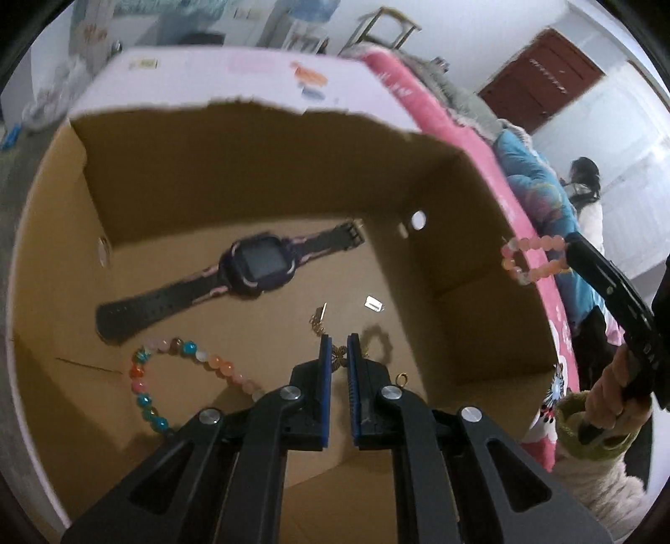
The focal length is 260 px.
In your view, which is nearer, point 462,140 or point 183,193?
point 183,193

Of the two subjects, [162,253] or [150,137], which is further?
[162,253]

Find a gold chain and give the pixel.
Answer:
[318, 324]

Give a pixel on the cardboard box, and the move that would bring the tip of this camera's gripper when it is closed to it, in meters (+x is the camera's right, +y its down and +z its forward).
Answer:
(469, 234), offset (0.123, -0.078, 0.080)

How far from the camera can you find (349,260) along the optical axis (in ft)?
0.75

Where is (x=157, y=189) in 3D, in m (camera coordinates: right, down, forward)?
(-0.108, -0.057, 0.122)

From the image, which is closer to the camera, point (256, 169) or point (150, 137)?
point (150, 137)

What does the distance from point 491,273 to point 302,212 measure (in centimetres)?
17.6

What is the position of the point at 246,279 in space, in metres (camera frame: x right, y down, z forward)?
(-0.059, -0.002, 0.167)

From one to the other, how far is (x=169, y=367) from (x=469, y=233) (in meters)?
0.26

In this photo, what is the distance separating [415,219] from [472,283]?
0.09 metres

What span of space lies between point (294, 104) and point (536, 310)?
0.37 meters

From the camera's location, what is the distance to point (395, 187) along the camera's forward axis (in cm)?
22.6

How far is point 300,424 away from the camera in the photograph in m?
0.07

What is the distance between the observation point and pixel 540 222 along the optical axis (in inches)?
19.35

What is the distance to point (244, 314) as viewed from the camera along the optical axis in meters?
0.17

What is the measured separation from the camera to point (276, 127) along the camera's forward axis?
0.12 metres

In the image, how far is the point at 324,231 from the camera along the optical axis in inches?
8.74

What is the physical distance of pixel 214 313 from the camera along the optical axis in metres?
0.16

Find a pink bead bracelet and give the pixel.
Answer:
[530, 260]
